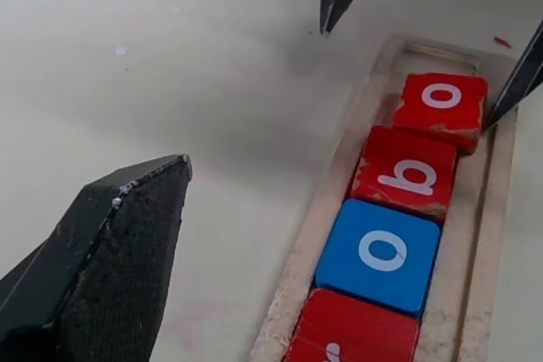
**For the quickest grab of the blue block at pixel (378, 258), should the gripper parked at the right or left edge of the picture be used?**
Right.

**Hooking the blue block at pixel (378, 258) and towing it leftward across the picture would take it which way, away from the centre or toward the centre?**
Toward the centre.

